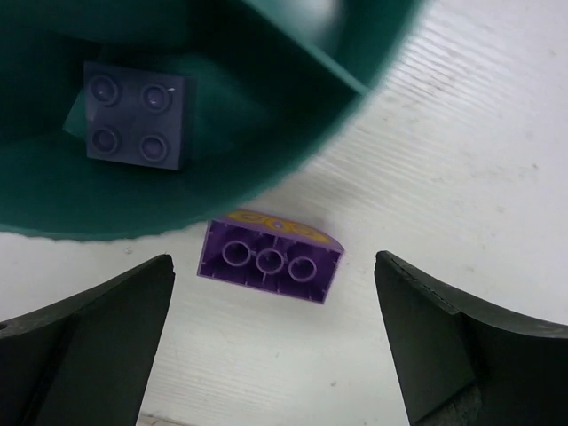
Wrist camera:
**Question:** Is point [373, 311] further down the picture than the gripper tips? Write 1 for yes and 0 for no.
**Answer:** 1

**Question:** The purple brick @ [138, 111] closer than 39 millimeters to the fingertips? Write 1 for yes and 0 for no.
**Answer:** 0

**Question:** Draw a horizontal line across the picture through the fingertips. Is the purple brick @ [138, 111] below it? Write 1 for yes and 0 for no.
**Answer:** 0

